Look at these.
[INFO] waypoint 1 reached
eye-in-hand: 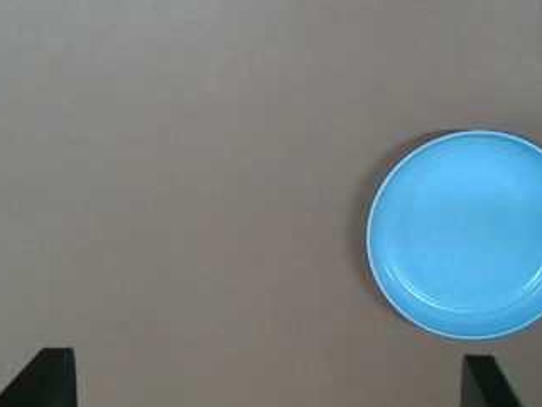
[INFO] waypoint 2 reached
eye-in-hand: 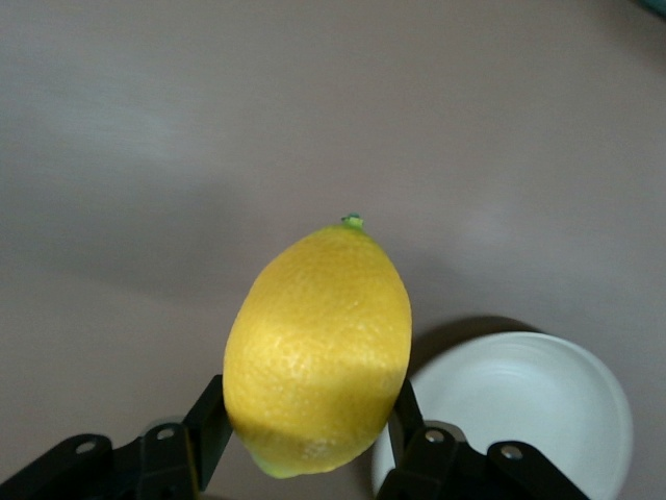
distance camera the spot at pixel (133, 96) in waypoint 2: Approx. 10.0 inches.
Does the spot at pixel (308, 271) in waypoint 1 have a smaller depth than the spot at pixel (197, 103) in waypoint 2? No.
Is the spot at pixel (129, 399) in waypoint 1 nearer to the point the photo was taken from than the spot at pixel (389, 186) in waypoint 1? No.
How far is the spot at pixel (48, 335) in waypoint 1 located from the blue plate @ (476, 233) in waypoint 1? Approx. 17.1 inches.
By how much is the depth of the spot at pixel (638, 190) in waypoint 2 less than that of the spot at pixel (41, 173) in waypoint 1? 13.2 inches.
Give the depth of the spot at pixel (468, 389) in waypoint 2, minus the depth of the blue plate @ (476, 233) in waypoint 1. -12.2 inches.
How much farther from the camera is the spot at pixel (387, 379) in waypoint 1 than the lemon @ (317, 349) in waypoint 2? 21.5 inches.
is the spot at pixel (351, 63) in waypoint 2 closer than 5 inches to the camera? No.
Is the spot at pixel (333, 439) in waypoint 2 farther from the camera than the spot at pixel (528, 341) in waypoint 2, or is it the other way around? The spot at pixel (528, 341) in waypoint 2.
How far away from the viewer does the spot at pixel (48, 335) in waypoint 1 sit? Approx. 27.0 inches.
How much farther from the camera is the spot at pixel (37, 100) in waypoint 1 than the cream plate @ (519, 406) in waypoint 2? 12.5 inches.
